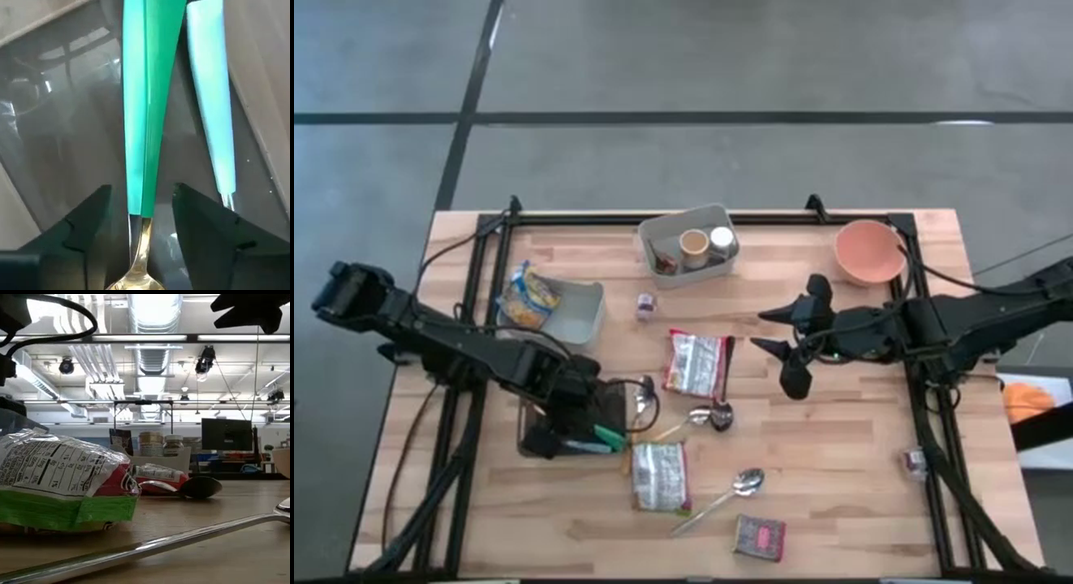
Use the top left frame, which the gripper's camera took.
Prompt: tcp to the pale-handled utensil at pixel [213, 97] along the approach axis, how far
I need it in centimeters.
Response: around 2.4 centimeters

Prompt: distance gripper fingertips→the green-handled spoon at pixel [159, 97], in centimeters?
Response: around 4.0 centimeters

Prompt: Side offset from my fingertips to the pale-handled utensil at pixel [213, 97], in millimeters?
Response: 33 millimeters right

